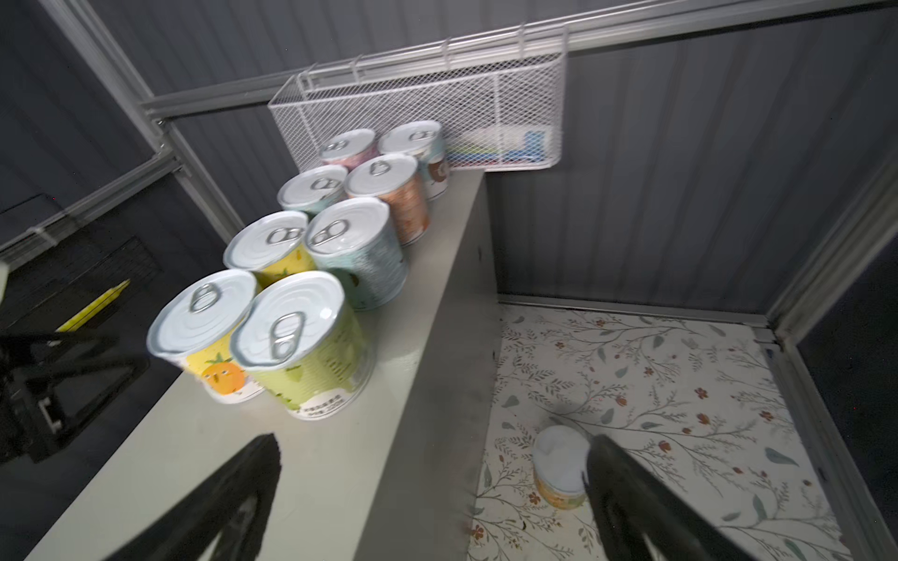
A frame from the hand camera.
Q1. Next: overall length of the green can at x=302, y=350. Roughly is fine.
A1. 95 mm

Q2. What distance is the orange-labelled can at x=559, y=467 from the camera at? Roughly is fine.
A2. 395 mm

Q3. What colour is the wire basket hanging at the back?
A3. The wire basket is white.

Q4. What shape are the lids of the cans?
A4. Round and flat.

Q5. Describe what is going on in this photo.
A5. Several cans with pull tabs and colourful labels stand in two rows on a pale raised surface, with a wire basket hanging behind them. Lower down on the right, another can sits on a surface with a floral pattern. Dark gripper fingers reach in from the bottom edge, and dark ridged walls surround the scene.

